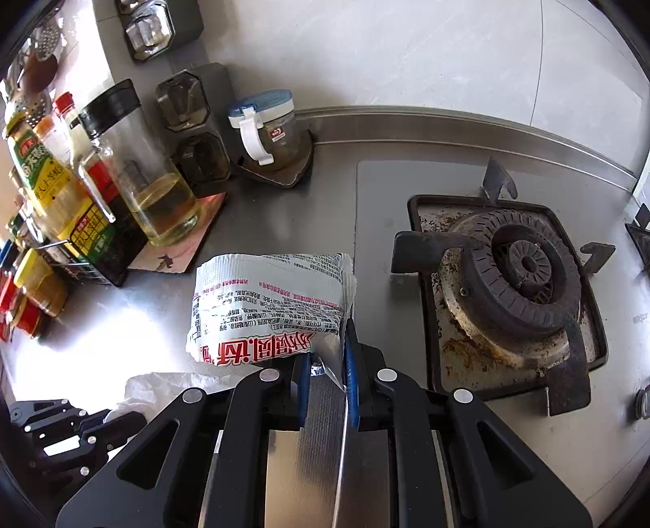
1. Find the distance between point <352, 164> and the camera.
Estimated at 30.7 centimeters.
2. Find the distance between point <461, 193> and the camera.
Estimated at 23.3 centimeters.
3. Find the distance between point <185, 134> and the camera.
Estimated at 26.3 centimeters.
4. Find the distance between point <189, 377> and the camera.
Estimated at 13.4 centimeters.
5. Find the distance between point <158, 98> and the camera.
Estimated at 20.6 centimeters.
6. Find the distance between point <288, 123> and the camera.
Estimated at 27.2 centimeters.
